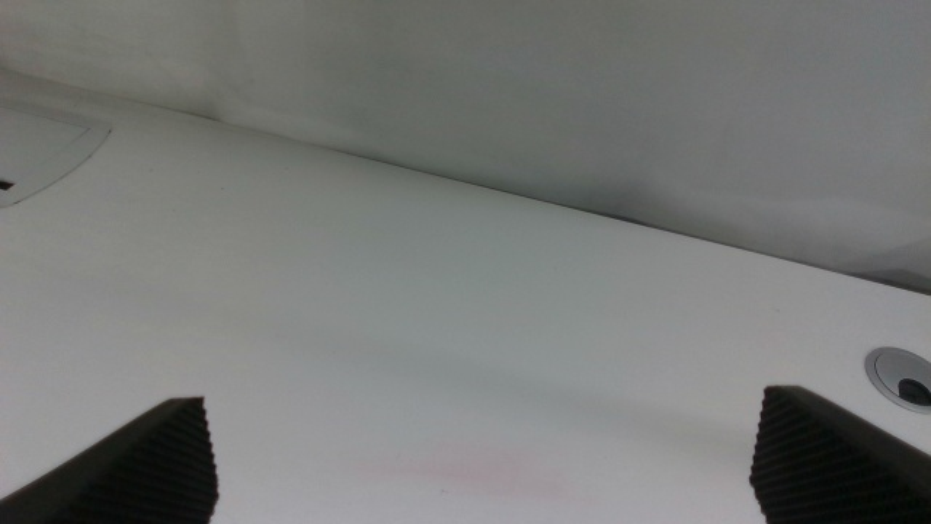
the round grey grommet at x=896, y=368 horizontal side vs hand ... right
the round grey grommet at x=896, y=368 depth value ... 44.6 centimetres
